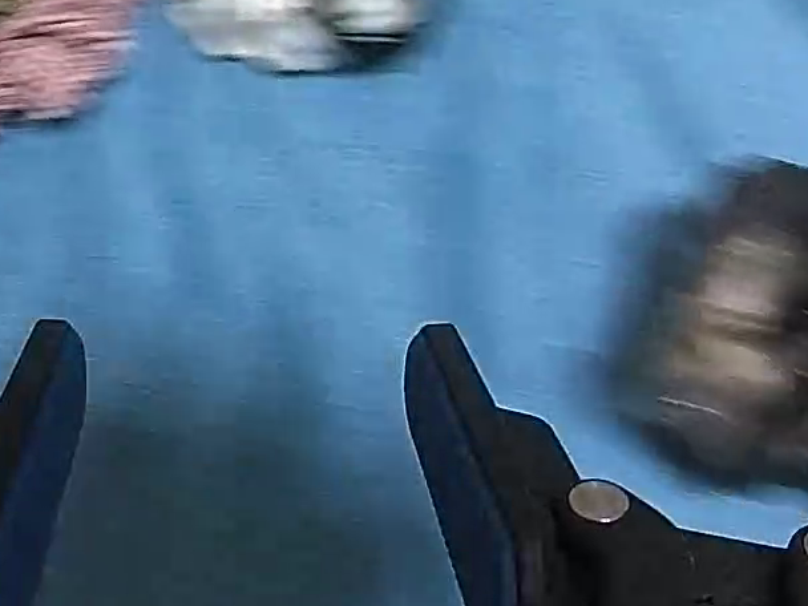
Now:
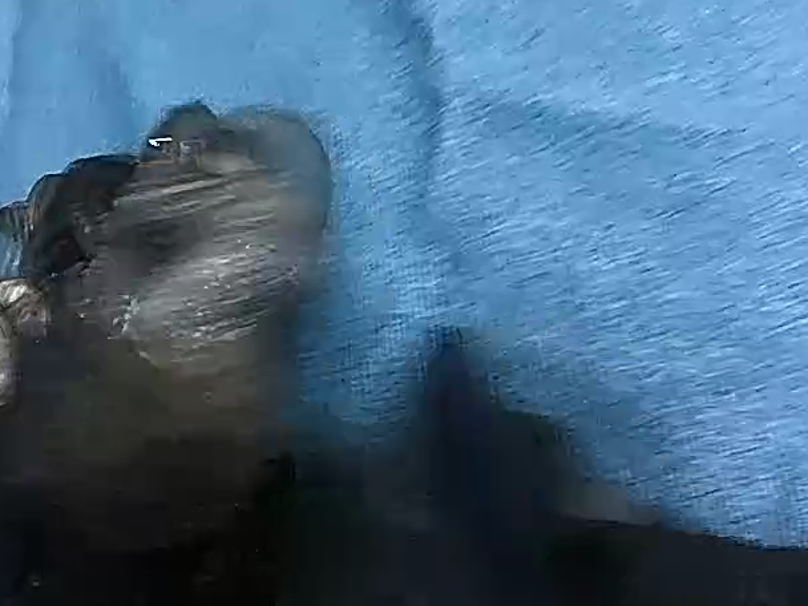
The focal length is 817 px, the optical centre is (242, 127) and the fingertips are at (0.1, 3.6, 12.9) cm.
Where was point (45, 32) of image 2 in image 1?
[562, 2]
